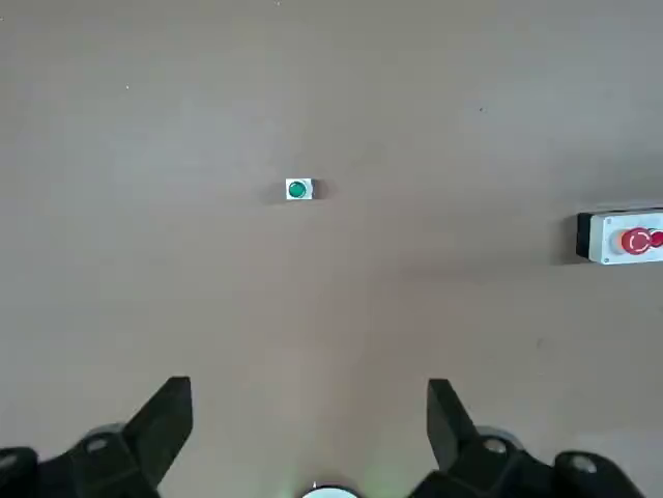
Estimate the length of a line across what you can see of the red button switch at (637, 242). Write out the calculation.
Physical size ≈ 3.9 cm
Opposite edges: (633, 228), (641, 253)
Apparent size = √((641 - 633)² + (253 - 228)²) = 26 px
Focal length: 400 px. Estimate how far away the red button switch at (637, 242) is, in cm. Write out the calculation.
Depth = focal length · physical size / apparent size = 400 · 3.9 / 26 = 60.0 cm
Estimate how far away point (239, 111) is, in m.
0.606
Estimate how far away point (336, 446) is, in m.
0.710
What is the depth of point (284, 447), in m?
0.711
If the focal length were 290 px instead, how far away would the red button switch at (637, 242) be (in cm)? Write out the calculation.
Depth = focal length · physical size / apparent size = 290 · 3.9 / 26 = 43.5 cm
